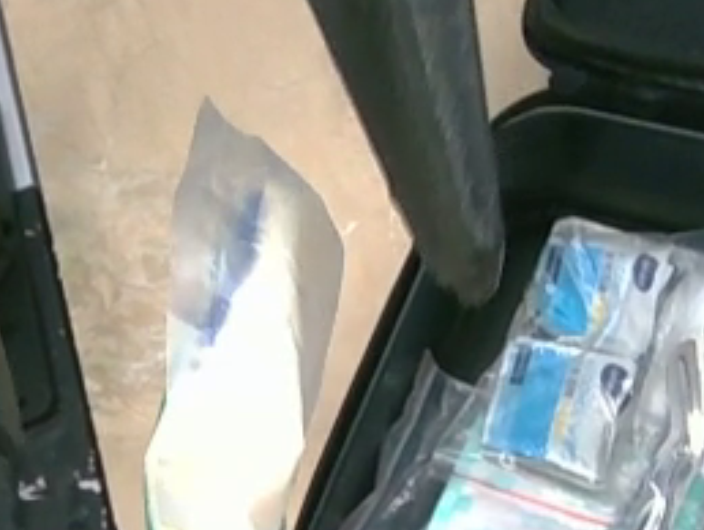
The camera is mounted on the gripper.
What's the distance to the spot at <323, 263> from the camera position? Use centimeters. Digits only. 14.8
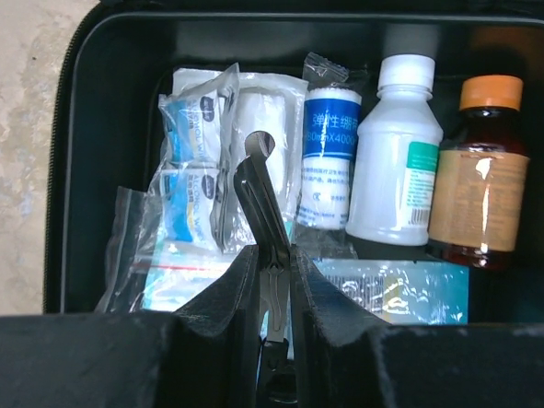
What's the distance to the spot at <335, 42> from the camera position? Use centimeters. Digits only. 18.5
